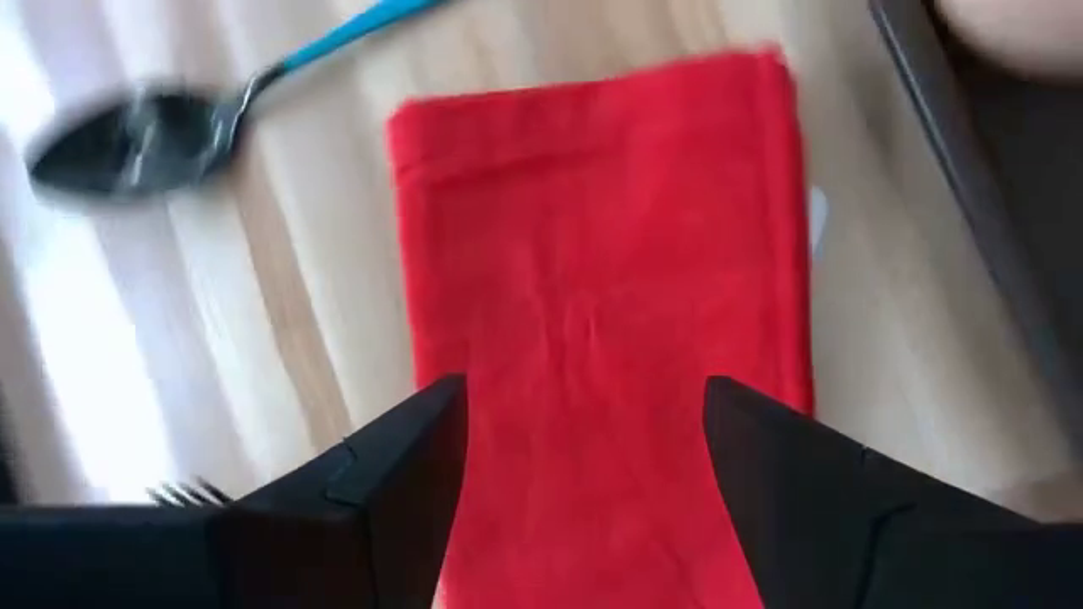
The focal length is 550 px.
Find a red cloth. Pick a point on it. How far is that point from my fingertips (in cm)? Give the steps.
Where the fingertips would meet: at (596, 405), depth: about 11.0 cm
Red cloth: at (603, 227), depth: about 16.0 cm
Forward = object depth - fingertip depth = 16.0 - 11.0 = 5.0 cm
Right of the fingertips: about 0.7 cm
Down from the fingertips: about -4.3 cm
Total distance = sqrt(forward^2 + right^2 + down^2) = sqrt(5.0^2 + 0.7^2 + (-4.3)^2) = 6.6 cm
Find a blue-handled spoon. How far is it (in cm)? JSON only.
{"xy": [153, 144], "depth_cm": 17.9}
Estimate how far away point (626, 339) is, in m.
0.16
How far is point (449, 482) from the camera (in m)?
0.09
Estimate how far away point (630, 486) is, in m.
0.16
